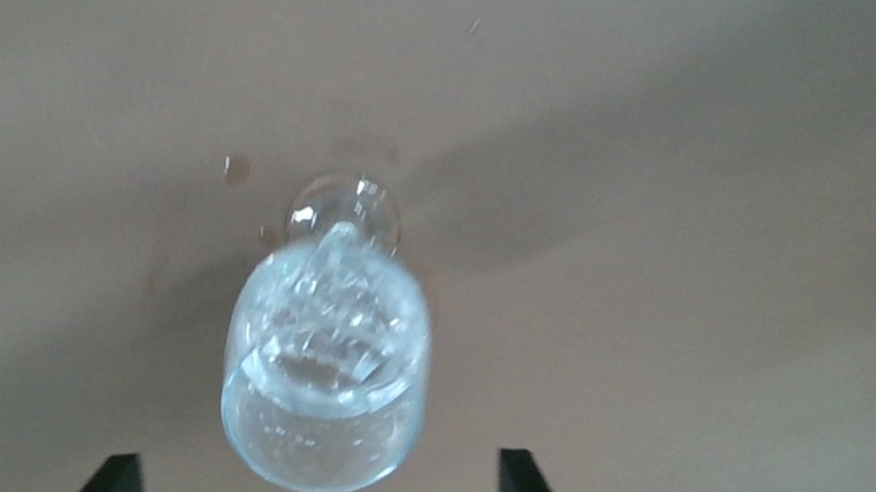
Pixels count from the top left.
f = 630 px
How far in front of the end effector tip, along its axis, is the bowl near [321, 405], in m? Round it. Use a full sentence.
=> Ignoring sideways offset, the bowl near [321, 405] is ahead of the fingertips along the gripper's axis by 0.07 m.
